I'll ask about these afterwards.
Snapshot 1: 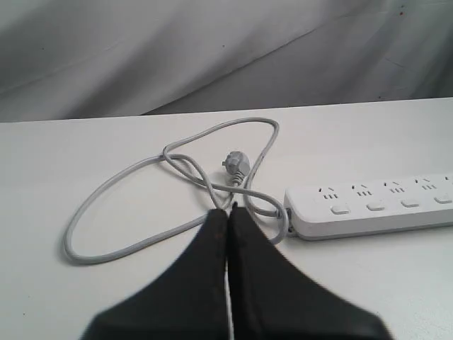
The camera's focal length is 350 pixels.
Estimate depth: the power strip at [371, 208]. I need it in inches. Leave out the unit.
14.8
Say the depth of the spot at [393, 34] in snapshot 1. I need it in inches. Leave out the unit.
39.7
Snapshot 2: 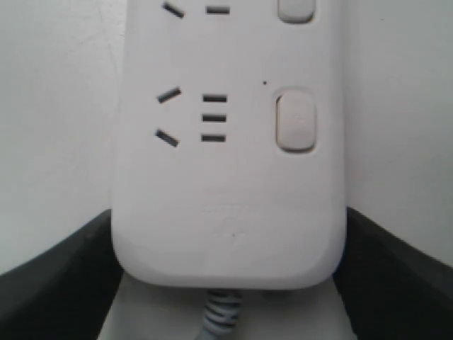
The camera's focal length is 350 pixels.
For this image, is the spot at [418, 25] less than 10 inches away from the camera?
yes
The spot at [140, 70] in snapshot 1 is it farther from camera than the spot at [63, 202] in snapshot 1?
yes
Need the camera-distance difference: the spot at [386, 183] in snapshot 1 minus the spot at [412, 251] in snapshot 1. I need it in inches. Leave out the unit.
2.3
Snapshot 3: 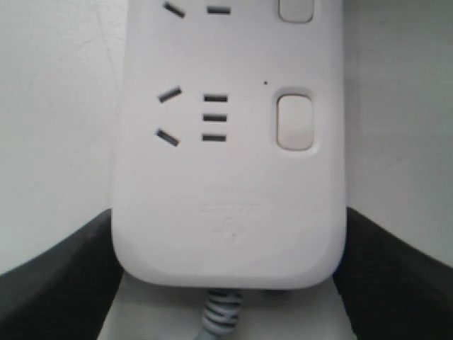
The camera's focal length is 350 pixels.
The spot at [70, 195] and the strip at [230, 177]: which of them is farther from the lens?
spot at [70, 195]
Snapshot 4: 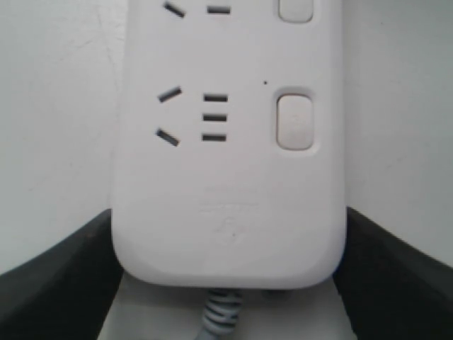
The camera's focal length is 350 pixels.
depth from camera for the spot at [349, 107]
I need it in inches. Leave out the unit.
5.5
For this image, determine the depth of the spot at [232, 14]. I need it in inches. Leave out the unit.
4.3
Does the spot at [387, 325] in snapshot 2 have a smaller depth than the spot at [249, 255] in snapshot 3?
yes
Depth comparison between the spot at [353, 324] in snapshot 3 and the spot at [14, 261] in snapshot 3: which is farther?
spot at [14, 261] in snapshot 3
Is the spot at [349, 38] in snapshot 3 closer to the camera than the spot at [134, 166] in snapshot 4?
no
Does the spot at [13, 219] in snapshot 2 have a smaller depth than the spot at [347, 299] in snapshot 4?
no
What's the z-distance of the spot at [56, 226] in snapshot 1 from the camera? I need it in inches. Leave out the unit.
16.2
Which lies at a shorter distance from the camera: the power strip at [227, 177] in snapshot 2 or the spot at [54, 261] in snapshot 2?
spot at [54, 261] in snapshot 2
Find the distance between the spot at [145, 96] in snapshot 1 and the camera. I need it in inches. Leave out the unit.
36.8
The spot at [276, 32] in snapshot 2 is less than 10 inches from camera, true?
yes
